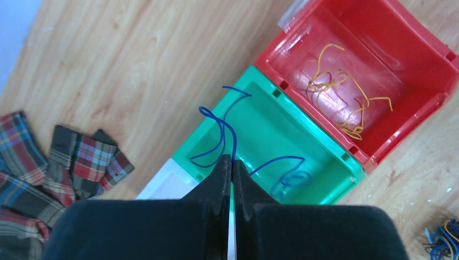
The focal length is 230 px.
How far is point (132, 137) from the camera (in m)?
0.318
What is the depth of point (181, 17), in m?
0.286
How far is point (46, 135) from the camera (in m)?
0.327
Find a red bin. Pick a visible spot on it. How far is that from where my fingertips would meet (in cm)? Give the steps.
Where the fingertips would meet: at (232, 161), depth: about 14.9 cm
Red bin: at (399, 62), depth: about 24.8 cm
Forward = object depth - fingertip depth = 24.8 - 14.9 = 9.9 cm
Right of the fingertips: about 17.9 cm
Down from the fingertips: about -9.4 cm
Straight-line distance = sqrt(forward^2 + right^2 + down^2) = sqrt(9.9^2 + 17.9^2 + (-9.4)^2) = 22.5 cm
